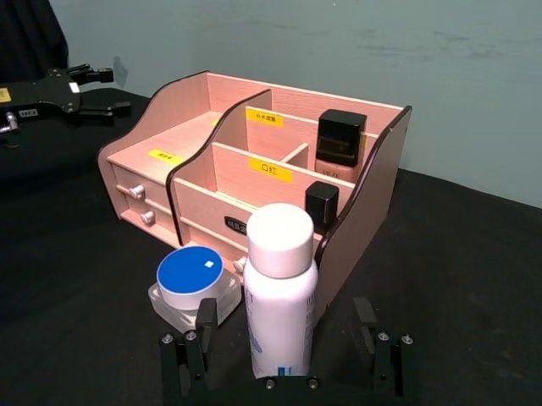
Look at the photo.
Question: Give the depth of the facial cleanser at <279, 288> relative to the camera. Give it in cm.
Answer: 17.6

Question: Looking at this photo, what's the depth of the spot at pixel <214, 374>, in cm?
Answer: 25.8

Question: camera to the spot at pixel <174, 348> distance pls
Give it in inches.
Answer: 5.2

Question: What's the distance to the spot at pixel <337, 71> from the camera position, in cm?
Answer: 50.0

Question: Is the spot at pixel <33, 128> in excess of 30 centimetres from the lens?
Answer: Yes

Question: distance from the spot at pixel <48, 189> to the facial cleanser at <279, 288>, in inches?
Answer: 17.5

